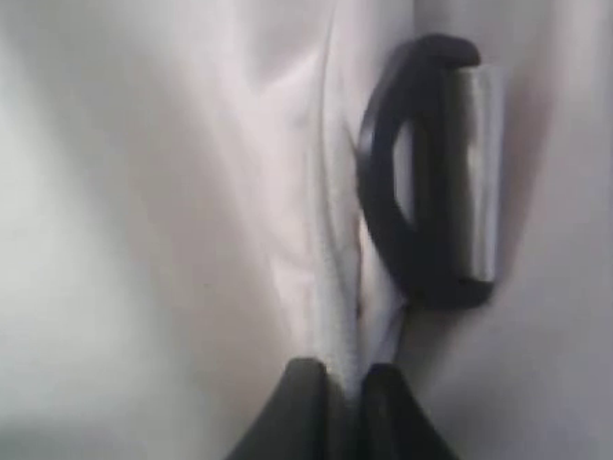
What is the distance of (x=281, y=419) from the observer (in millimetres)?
94

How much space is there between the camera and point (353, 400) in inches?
4.02

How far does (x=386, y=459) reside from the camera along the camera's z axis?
85mm

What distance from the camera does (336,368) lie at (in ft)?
0.365

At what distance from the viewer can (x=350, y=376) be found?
10.9 centimetres

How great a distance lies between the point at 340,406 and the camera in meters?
0.101
